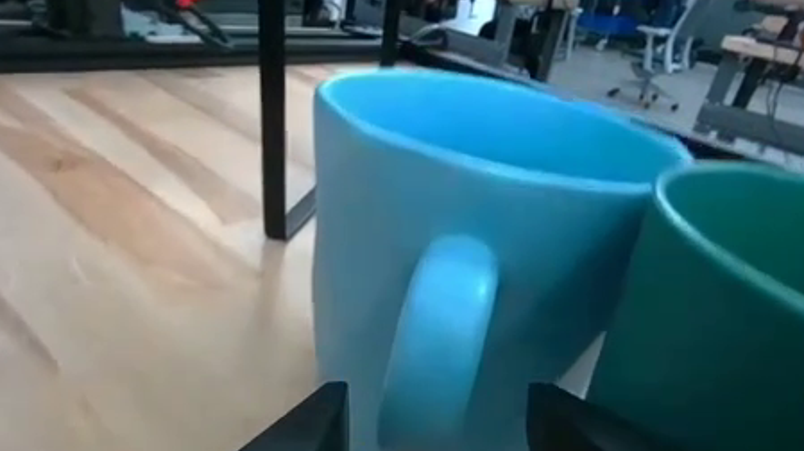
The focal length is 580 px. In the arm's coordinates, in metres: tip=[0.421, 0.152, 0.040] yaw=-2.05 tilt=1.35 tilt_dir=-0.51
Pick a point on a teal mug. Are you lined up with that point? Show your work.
Teal mug: pixel (797, 346)
Going straight down, the gripper lands at: (454, 406)
Error right in the picture ≈ 0.028 m
Error up in the picture ≈ -0.030 m, ignoring height (the point only appears above the landing spot because of the viewpoint)
Picture right, in the arm's axes = (cos(yaw), sin(yaw)) = (cos(-2.05), sin(-2.05)) = (-0.461, -0.887)
Picture up, in the arm's axes = (-sin(yaw), cos(yaw)) = (0.887, -0.461)
Move = error right × picture right + error up × picture up = 0.028 × (-0.461, -0.887) + (-0.030) × (0.887, -0.461) = (-0.040, -0.011) m
New position = tip + move = (0.421, 0.152) + (-0.040, -0.011) = (0.381, 0.141) m
Distance to move = √((-0.040)² + (-0.011)²) = 0.041 m
Lined up (within 0.02 m)? 0.041 ≥ 0.02, so no
